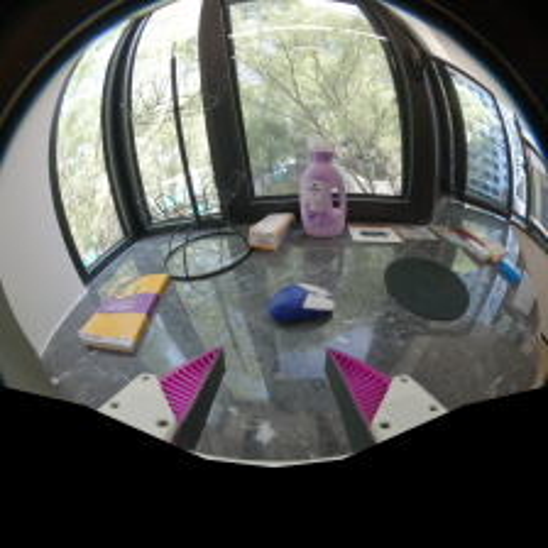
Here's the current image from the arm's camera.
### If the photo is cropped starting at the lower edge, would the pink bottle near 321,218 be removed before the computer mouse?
No.

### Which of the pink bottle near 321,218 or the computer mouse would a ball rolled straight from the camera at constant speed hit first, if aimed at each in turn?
The computer mouse.

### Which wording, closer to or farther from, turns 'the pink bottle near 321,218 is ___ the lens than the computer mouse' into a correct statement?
Farther from.

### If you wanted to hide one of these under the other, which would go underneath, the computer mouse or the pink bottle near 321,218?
The computer mouse.

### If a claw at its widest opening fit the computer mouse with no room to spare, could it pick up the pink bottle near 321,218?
No.

